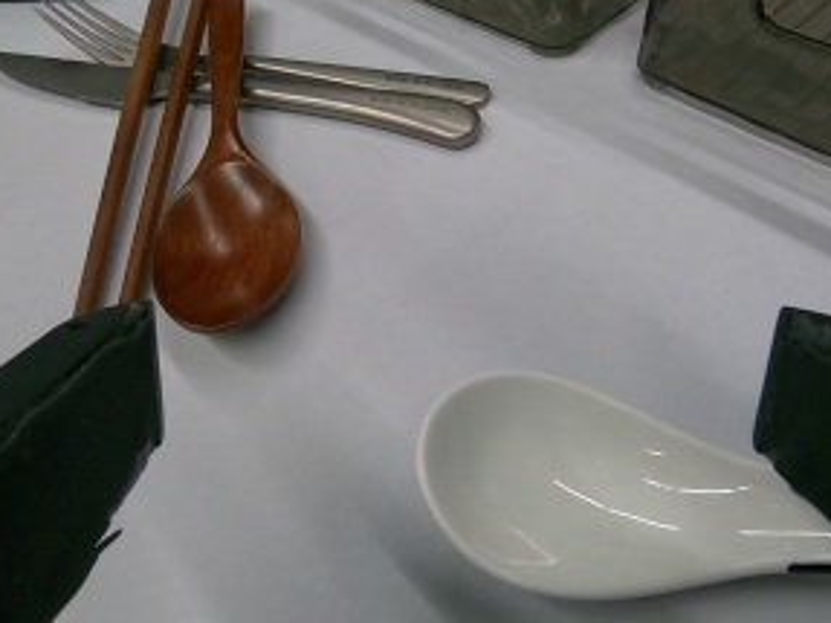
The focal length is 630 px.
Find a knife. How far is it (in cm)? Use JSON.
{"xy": [429, 120], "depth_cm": 20.6}
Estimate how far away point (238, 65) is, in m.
0.229
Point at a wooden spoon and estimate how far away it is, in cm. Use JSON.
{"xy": [224, 256], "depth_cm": 16.8}
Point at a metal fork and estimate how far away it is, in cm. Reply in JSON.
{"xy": [105, 39], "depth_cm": 28.1}
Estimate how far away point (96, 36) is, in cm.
28.6
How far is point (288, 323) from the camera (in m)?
0.169
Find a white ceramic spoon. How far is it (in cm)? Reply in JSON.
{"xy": [586, 502], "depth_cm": 12.2}
